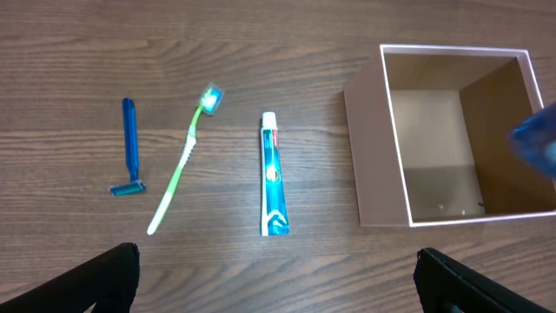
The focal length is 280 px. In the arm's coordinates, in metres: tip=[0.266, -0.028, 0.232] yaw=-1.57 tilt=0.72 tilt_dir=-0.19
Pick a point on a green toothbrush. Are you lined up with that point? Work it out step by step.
Green toothbrush: pixel (211, 98)
Spot straight below the gripper: (243, 236)
Offset right in the picture ~ -0.045 m
Offset up in the picture ~ 0.161 m
Picture right, in the arm's axes = (cos(yaw), sin(yaw)) = (cos(-1.57), sin(-1.57)) = (0.001, -1.000)
Picture up, in the arm's axes = (-sin(yaw), cos(yaw)) = (1.000, 0.001)
Move = offset right * picture right + offset up * picture up = -0.045 * (0.001, -1.000) + 0.161 * (1.000, 0.001) = (0.161, 0.045) m
Goal = tip + move = (0.266, -0.028) + (0.161, 0.045) = (0.427, 0.017) m
Length of the move = sqrt(0.161**2 + 0.045**2) = 0.167 m
Lined up (within 0.02 m)? 0.167 >= 0.02, so no
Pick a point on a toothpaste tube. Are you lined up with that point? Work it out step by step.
Toothpaste tube: pixel (274, 224)
Spot straight below the gripper: (243, 236)
Offset right in the picture ~ 0.035 m
Offset up in the picture ~ 0.013 m
Picture right, in the arm's axes = (cos(yaw), sin(yaw)) = (cos(-1.57), sin(-1.57)) = (0.001, -1.000)
Picture up, in the arm's axes = (-sin(yaw), cos(yaw)) = (1.000, 0.001)
Move = offset right * picture right + offset up * picture up = 0.035 * (0.001, -1.000) + 0.013 * (1.000, 0.001) = (0.013, -0.035) m
Goal = tip + move = (0.266, -0.028) + (0.013, -0.035) = (0.279, -0.063) m
Length of the move = sqrt(0.013**2 + (-0.035)**2) = 0.037 m
Lined up (within 0.02 m)? 0.037 >= 0.02, so no
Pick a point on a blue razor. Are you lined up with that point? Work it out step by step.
Blue razor: pixel (135, 187)
Spot straight below the gripper: (243, 236)
Offset right in the picture ~ -0.120 m
Offset up in the picture ~ 0.051 m
Picture right, in the arm's axes = (cos(yaw), sin(yaw)) = (cos(-1.57), sin(-1.57)) = (0.001, -1.000)
Picture up, in the arm's axes = (-sin(yaw), cos(yaw)) = (1.000, 0.001)
Move = offset right * picture right + offset up * picture up = -0.120 * (0.001, -1.000) + 0.051 * (1.000, 0.001) = (0.051, 0.120) m
Goal = tip + move = (0.266, -0.028) + (0.051, 0.120) = (0.317, 0.092) m
Length of the move = sqrt(0.051**2 + 0.120**2) = 0.130 m
Lined up (within 0.02 m)? 0.130 >= 0.02, so no
